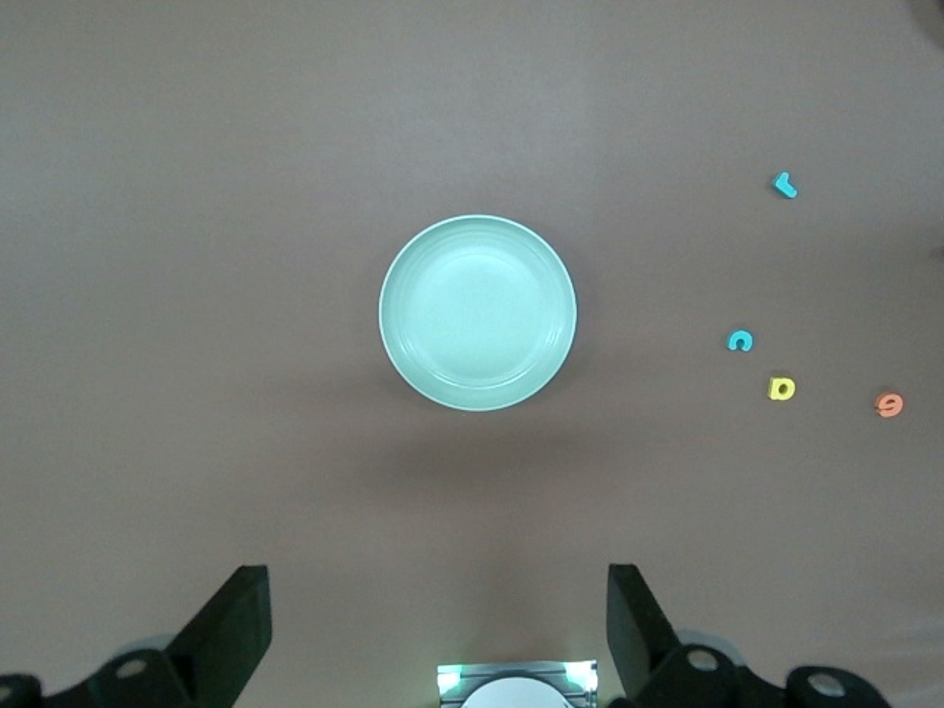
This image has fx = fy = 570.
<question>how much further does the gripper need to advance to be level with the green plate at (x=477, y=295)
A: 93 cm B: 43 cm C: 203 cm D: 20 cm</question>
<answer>B: 43 cm</answer>
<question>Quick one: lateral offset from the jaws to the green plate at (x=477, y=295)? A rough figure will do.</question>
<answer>1 cm right.</answer>
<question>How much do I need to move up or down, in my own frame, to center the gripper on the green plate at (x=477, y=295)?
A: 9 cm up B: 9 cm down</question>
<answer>A: 9 cm up</answer>
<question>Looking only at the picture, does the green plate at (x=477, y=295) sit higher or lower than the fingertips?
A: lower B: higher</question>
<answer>B: higher</answer>
